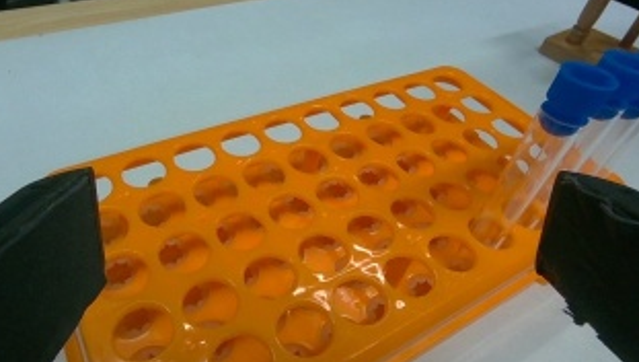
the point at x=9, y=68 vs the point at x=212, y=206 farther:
point at x=9, y=68
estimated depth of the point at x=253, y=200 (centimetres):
18
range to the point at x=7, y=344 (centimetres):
6
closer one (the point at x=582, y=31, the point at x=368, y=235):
point at x=368, y=235
